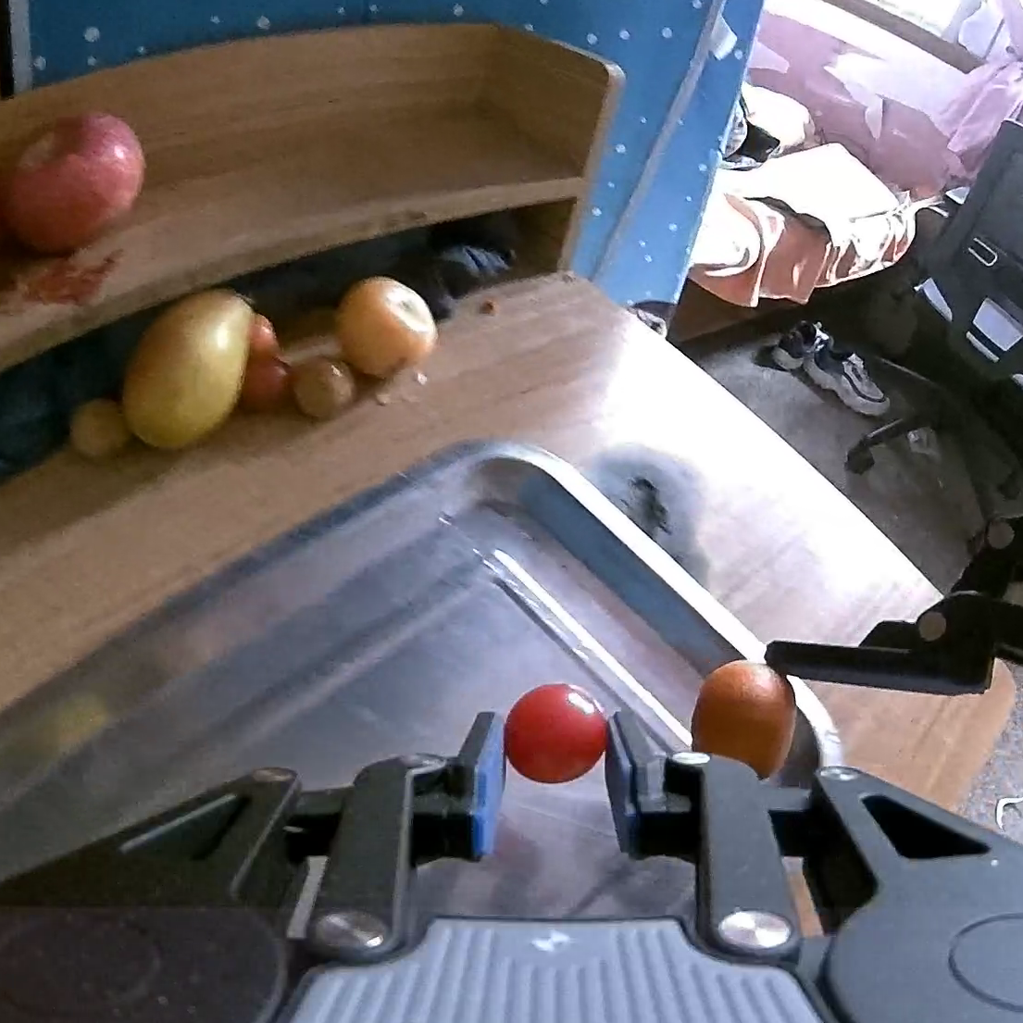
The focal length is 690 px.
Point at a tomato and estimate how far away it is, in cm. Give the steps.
Position in the image: (555, 733)
Edges: (555, 683), (555, 783)
Size in pixels = 783 - 683 = 100 px
True size ≈ 2.3 cm
Depth = focal length * true size / size in pixels = 690 * 2.3 / 100 = 15.9 cm
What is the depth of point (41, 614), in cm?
20.3
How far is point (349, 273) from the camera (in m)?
0.31
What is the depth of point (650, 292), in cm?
56.7
